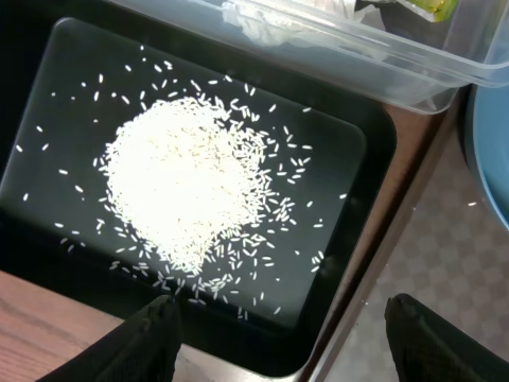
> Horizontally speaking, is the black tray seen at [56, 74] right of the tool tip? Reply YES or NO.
NO
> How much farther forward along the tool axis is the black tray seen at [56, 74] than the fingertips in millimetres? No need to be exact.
approx. 197 mm
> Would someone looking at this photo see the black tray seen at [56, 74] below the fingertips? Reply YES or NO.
NO
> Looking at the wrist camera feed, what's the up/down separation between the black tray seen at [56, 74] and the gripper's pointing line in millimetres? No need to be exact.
38 mm up
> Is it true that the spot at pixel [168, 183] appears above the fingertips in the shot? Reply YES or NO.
YES
